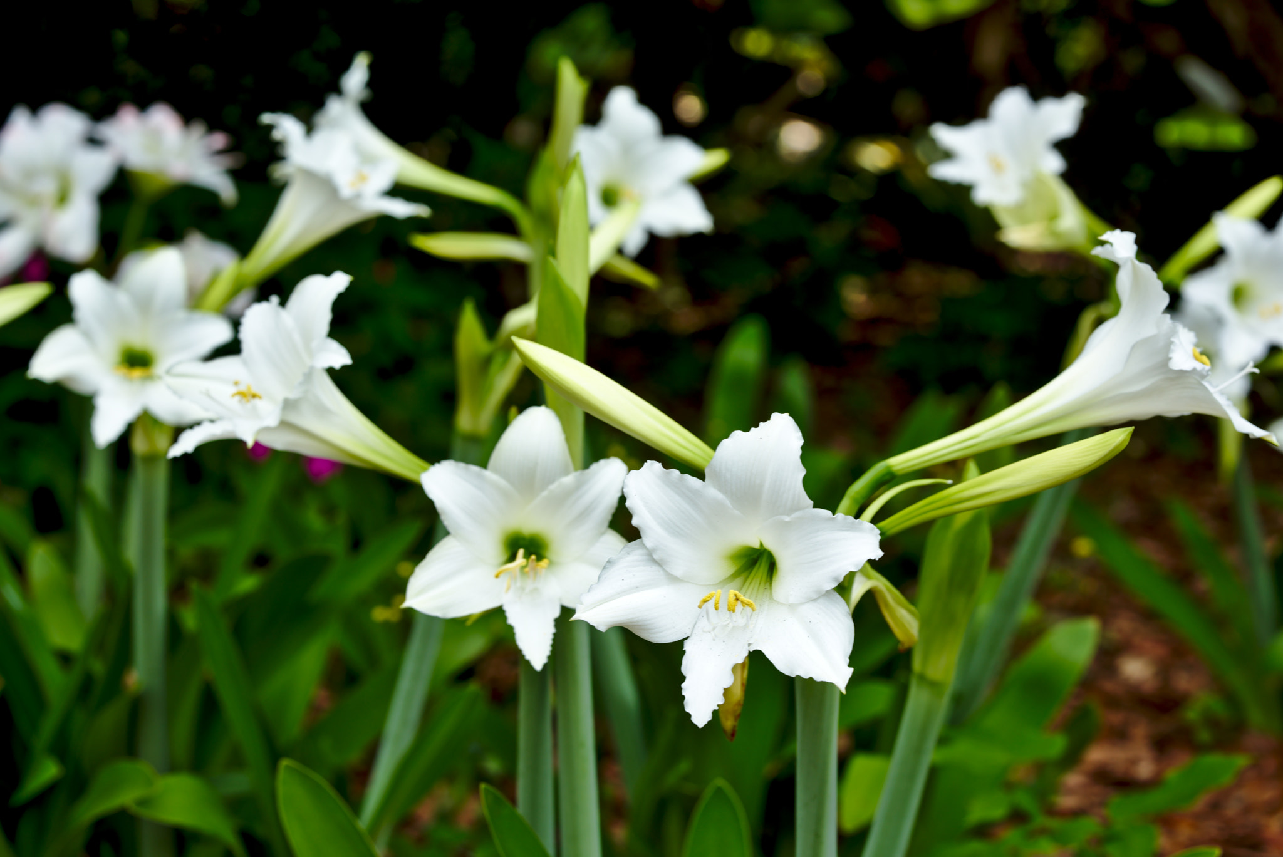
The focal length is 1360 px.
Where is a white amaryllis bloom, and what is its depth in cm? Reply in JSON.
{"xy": [1106, 376], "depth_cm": 48.9}
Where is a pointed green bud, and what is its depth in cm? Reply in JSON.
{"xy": [1011, 481], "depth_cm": 46.7}
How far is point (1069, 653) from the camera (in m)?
0.775
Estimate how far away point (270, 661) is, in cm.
76.5
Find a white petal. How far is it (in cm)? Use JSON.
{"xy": [686, 524], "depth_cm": 45.0}
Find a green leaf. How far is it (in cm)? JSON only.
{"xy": [1179, 787], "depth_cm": 74.3}
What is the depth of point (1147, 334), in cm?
48.1
